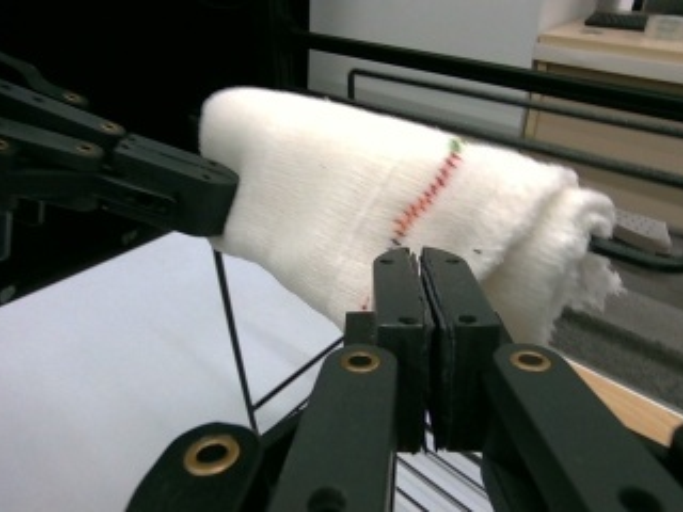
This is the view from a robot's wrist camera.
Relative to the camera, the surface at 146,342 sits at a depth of 46.3 centimeters.
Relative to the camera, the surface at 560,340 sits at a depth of 128.2 centimeters.
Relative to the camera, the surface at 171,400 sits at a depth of 40.4 centimeters.
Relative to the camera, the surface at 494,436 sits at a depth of 7.4 centimeters.
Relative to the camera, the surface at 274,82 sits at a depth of 145.3 centimeters.
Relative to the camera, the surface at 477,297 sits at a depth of 8.3 centimeters.
